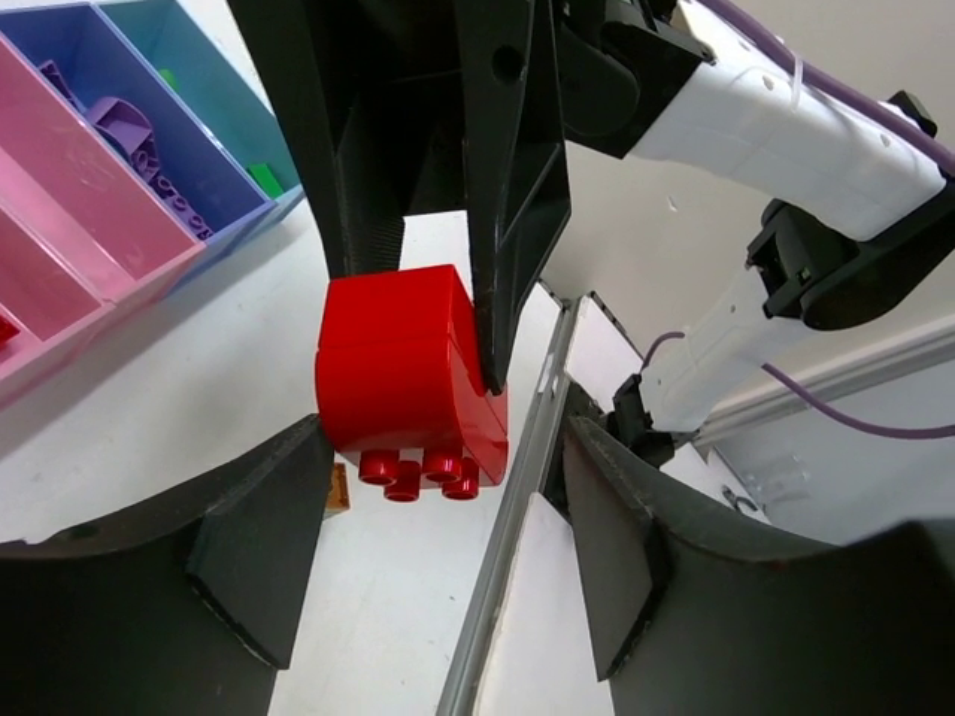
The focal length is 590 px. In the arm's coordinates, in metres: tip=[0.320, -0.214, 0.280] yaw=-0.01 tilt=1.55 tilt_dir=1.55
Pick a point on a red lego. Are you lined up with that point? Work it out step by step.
Red lego: pixel (406, 381)
Spot straight below the gripper: (445, 429)
Error right in the picture ≈ -0.025 m
Error up in the picture ≈ -0.005 m, ignoring height (the point only appears above the landing spot because of the viewpoint)
Picture right, in the arm's axes = (cos(yaw), sin(yaw)) = (cos(-0.01), sin(-0.01)) = (1.000, -0.010)
Picture up, in the arm's axes = (-sin(yaw), cos(yaw)) = (0.010, 1.000)
Move = error right * picture right + error up * picture up = -0.025 * (1.000, -0.010) + (-0.005) * (0.010, 1.000) = (-0.025, -0.005) m
Target = tip + move = (0.320, -0.214) + (-0.025, -0.005) = (0.295, -0.219) m
Length of the move = sqrt((-0.025)^2 + (-0.005)^2) = 0.025 m
Lined up (within 0.02 m)? 0.025 >= 0.02, so no
